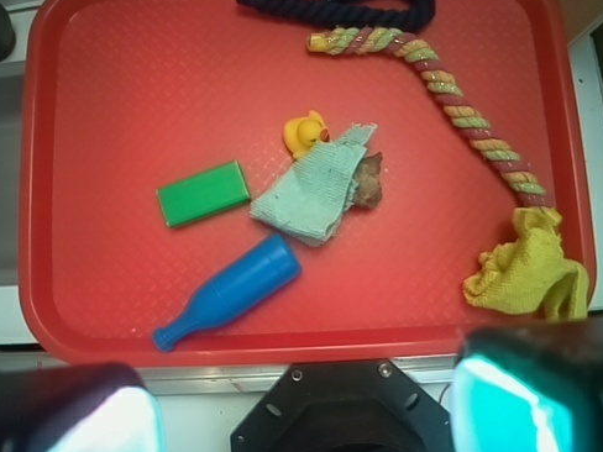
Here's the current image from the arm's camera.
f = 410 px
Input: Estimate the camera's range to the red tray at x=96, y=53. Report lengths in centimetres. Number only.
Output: 31.4
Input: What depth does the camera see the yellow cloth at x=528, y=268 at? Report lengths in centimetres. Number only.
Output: 23.4
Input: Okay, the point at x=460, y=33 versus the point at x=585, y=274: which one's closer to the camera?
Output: point at x=585, y=274
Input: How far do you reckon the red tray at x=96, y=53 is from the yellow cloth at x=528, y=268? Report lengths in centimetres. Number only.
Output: 34.3
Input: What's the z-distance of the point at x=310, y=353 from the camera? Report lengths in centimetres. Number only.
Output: 27.3
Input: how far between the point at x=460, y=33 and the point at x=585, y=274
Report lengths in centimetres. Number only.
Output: 20.0
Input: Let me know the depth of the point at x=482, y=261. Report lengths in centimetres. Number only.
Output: 27.8
